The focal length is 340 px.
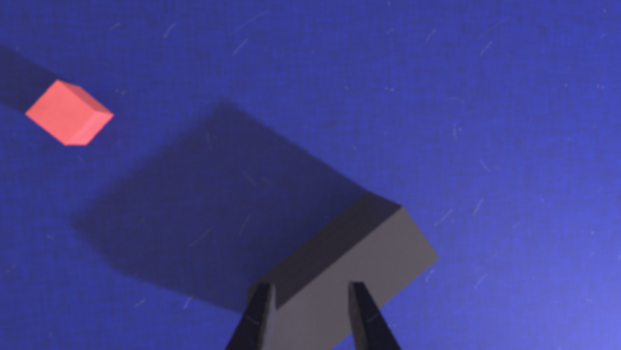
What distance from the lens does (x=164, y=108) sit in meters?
0.229

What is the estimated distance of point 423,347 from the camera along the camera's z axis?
0.284 meters

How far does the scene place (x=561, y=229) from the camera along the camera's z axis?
0.296 meters

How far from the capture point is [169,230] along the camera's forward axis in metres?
0.238

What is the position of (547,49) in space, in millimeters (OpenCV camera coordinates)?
(193, -102, 275)

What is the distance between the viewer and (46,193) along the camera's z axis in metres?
0.222

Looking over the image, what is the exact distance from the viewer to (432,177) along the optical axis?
0.269 meters

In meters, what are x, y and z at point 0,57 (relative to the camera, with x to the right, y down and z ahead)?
(-0.194, -0.073, 0.209)

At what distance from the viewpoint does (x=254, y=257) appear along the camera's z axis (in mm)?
251

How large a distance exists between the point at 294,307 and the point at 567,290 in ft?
0.863

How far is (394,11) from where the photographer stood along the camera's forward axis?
0.250m

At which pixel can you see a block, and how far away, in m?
(325, 271), 0.197 m
